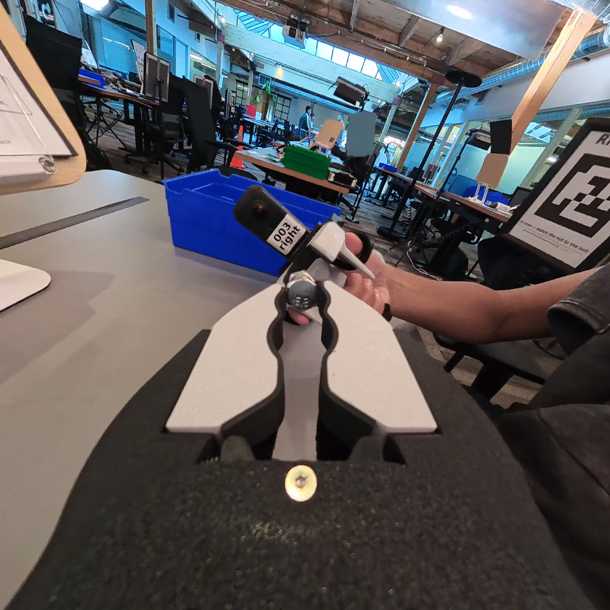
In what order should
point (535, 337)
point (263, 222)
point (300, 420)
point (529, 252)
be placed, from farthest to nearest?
point (529, 252), point (535, 337), point (263, 222), point (300, 420)

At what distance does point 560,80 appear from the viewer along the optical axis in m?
3.968

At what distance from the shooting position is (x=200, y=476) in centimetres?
5.0

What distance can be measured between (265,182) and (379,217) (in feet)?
9.939

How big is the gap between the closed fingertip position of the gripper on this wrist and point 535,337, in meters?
0.444

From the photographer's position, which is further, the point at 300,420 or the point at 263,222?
the point at 263,222

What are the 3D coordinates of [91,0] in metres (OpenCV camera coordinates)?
(-2.267, -3.240, 2.720)

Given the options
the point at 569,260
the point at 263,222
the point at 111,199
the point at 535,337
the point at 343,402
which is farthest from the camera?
the point at 569,260

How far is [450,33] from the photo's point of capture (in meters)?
4.784

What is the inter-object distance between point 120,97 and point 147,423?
3.761 metres

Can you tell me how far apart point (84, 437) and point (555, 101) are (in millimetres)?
6415

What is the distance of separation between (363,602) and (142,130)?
444.1 centimetres

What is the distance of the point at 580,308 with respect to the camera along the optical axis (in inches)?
11.83

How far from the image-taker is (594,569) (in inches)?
7.87

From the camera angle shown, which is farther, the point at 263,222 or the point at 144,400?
the point at 263,222

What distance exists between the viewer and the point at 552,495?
243 millimetres

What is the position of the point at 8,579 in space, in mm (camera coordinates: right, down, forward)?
(-144, 133, 124)

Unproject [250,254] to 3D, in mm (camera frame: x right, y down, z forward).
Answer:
(-91, -84, 426)

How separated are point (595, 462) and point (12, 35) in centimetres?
64.2

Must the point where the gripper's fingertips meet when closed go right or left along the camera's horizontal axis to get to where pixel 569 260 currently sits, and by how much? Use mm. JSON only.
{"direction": "right", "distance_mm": 635}

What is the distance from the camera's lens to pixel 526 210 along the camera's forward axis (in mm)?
712

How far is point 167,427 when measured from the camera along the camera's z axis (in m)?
0.062

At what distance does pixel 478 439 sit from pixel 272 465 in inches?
1.89

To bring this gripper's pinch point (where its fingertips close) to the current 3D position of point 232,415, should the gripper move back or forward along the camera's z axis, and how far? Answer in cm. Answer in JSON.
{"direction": "back", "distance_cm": 7.8}

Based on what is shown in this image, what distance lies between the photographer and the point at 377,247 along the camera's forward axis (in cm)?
326.4

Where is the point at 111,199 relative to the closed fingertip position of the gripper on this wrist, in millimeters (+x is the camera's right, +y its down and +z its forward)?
(-390, -203, 372)

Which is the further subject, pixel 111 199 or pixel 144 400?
pixel 111 199
